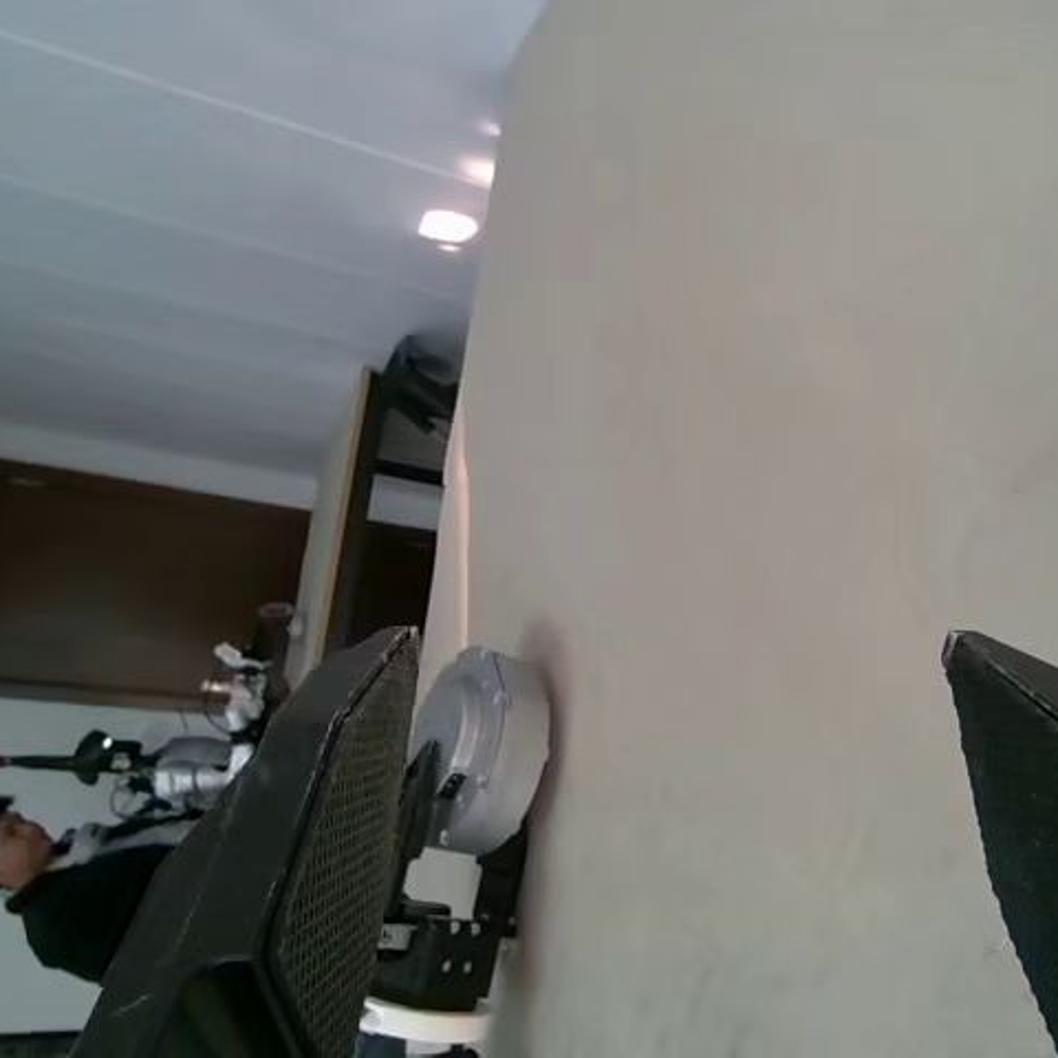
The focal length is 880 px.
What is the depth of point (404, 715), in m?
0.099
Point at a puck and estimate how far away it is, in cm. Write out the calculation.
Pixel: (481, 748)
Edge pixels: (456, 851), (500, 653)
Apparent span = √((500 - 456)² + (851 - 653)²) = 203 px
Real span ≈ 9.8 cm
Depth = focal length · real span / apparent span = 880 · 9.8 / 203 = 42.5 cm
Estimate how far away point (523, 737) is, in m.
0.421
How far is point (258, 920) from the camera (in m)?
0.061
